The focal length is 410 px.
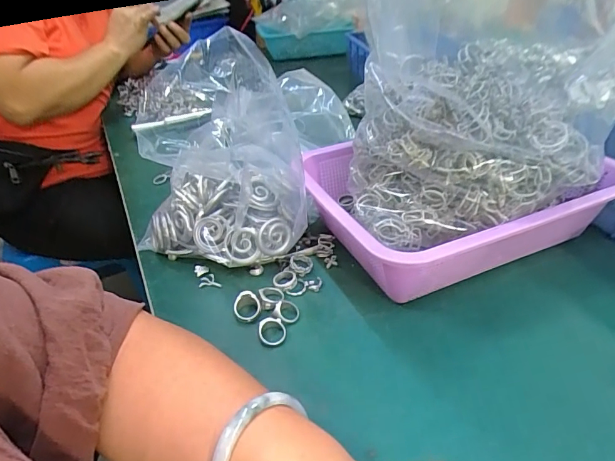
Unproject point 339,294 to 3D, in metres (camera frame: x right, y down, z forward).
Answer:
(0.031, 0.062, 0.400)

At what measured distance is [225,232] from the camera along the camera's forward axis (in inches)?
16.34

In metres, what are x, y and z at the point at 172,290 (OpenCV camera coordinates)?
(-0.135, 0.060, 0.414)

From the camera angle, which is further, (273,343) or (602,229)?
(602,229)

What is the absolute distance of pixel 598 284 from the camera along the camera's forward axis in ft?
1.322

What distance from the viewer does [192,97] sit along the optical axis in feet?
2.652

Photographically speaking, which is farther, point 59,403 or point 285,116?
point 285,116

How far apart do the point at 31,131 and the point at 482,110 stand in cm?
77.5

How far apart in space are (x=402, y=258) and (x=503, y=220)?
107mm

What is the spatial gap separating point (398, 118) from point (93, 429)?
31.5 cm

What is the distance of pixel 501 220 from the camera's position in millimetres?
353

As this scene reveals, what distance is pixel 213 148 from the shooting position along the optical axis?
39.4cm

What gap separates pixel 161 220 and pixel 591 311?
423 mm

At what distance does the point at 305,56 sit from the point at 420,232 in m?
0.825

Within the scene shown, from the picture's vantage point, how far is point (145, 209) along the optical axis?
21.14 inches

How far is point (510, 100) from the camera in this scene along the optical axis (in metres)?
0.346

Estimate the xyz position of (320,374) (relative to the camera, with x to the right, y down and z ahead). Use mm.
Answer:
(10, 115, 332)

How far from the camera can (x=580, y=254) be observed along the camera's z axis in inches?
17.33

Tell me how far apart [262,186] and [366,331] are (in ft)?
0.578

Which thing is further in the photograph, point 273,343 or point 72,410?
point 273,343

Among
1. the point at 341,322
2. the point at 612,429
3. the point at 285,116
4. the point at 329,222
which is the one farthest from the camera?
the point at 285,116

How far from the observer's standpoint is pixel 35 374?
0.219 meters

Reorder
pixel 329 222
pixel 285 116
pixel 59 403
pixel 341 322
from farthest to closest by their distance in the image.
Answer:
pixel 285 116 → pixel 329 222 → pixel 341 322 → pixel 59 403
